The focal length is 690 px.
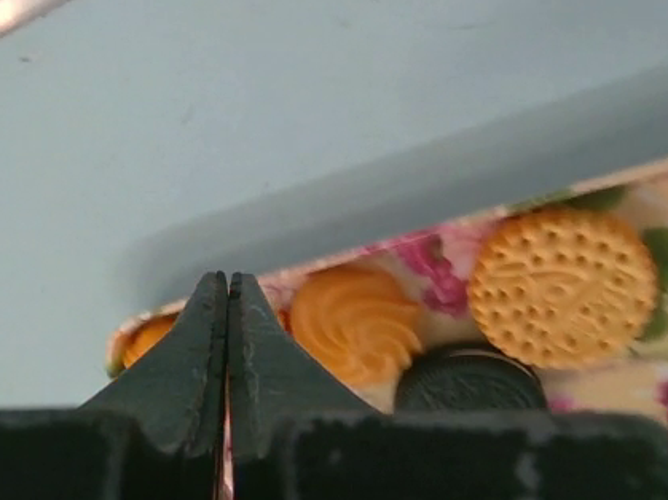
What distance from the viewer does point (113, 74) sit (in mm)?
192

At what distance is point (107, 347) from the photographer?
242 millimetres

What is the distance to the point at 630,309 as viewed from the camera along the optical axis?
0.200 metres

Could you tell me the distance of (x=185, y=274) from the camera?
224 mm

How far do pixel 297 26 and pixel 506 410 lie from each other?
12.7 centimetres

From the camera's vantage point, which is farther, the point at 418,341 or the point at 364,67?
the point at 418,341

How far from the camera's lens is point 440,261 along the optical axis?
0.685 ft

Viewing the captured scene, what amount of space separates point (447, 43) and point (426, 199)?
0.045 meters

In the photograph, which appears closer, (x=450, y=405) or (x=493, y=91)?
(x=493, y=91)

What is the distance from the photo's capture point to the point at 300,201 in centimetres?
20.7

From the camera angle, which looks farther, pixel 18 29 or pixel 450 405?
pixel 450 405

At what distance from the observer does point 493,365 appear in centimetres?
21.2

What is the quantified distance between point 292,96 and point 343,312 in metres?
0.065

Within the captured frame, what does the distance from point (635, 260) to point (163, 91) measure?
137mm

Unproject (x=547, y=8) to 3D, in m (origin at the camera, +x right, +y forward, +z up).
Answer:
(0.053, 0.177, 0.061)

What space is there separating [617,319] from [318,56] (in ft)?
0.360

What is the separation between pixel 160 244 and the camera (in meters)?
0.219

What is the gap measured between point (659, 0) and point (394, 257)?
0.094 m

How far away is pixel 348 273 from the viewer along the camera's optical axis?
20.9 centimetres

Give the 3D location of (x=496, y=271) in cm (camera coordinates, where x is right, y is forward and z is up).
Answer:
(4.4, 19.8, -0.6)

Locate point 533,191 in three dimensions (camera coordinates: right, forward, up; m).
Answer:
(0.054, 0.200, 0.017)
